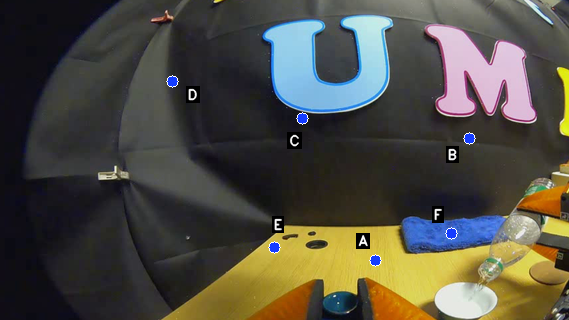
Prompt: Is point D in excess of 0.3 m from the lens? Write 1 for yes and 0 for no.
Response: 1

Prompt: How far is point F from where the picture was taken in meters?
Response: Roughly 0.397 m from the viewpoint.

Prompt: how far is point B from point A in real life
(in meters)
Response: It comes to 0.424 m.

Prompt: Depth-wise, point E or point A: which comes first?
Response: Point A is closest.

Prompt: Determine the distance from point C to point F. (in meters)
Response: It comes to 0.518 m.

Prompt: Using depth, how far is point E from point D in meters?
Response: ~0.676 m

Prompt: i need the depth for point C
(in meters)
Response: Close to 0.533 m.

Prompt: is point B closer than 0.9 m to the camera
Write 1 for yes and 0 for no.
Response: 1

